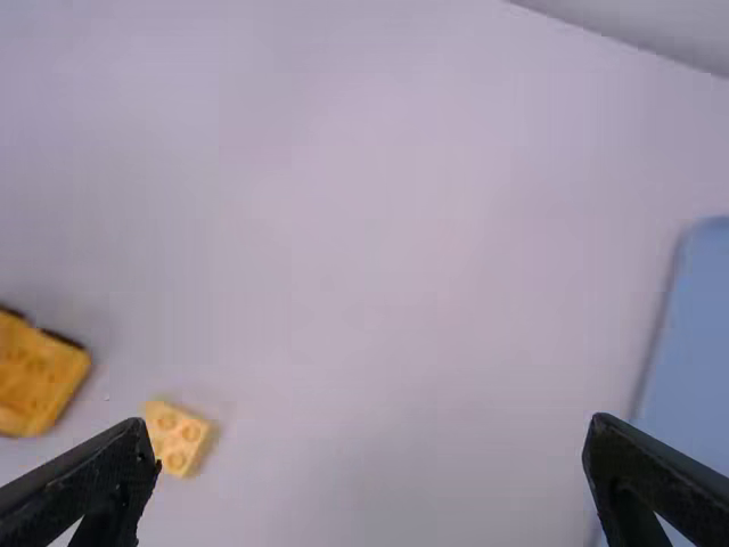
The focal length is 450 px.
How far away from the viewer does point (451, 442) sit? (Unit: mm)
Close to 274 millimeters.
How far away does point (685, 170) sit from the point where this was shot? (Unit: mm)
Approximately 345 millimeters.
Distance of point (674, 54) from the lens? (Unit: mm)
The camera is 400 millimeters from point (674, 54).
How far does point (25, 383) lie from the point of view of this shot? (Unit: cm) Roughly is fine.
Around 26 centimeters.
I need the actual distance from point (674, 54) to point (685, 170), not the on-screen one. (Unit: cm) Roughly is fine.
Straight line: 13 centimeters.
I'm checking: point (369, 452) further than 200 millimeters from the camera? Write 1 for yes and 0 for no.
1
